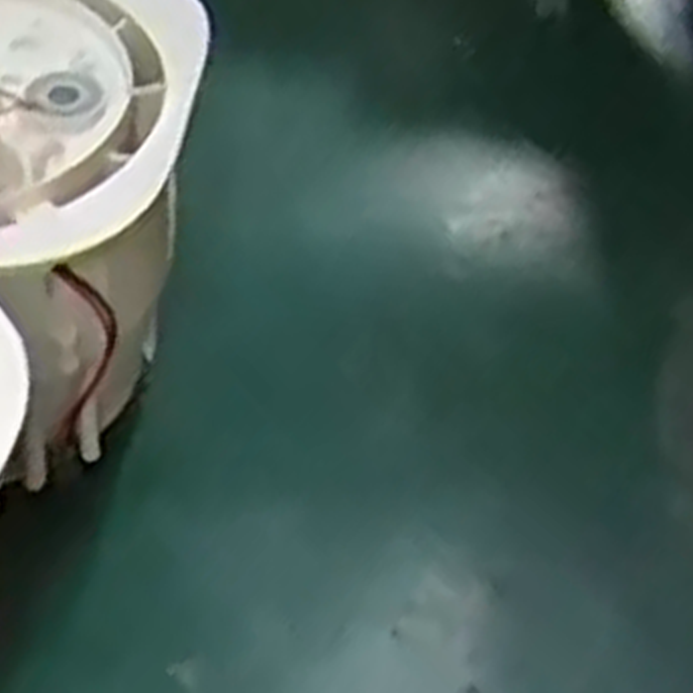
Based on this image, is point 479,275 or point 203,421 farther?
point 479,275

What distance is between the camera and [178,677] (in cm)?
37.8

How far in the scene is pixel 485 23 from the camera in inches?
25.03

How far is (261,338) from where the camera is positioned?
1.578ft

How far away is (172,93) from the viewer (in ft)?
1.274

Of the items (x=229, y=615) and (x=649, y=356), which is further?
(x=649, y=356)

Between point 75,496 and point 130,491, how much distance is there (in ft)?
0.055

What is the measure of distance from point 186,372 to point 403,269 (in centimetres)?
8.4

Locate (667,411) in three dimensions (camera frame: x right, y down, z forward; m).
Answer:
(0.093, 0.018, 0.457)

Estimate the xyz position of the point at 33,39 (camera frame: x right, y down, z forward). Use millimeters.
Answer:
(-86, -84, 410)

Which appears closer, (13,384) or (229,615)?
(13,384)

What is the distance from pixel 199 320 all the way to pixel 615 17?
10.38 inches

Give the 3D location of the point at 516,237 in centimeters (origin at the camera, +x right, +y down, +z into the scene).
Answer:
(5.5, -3.6, 50.6)

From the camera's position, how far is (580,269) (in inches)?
19.32

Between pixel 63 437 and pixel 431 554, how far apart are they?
102 mm

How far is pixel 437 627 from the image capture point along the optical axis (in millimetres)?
394

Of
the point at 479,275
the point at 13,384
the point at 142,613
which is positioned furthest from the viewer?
the point at 479,275

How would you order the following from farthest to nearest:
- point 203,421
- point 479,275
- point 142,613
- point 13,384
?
1. point 479,275
2. point 203,421
3. point 142,613
4. point 13,384

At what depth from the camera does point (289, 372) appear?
0.466 meters

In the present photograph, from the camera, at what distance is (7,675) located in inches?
14.63

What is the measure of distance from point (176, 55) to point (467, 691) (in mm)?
179

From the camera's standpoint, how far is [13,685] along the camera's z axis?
1.214ft

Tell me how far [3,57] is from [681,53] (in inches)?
12.82
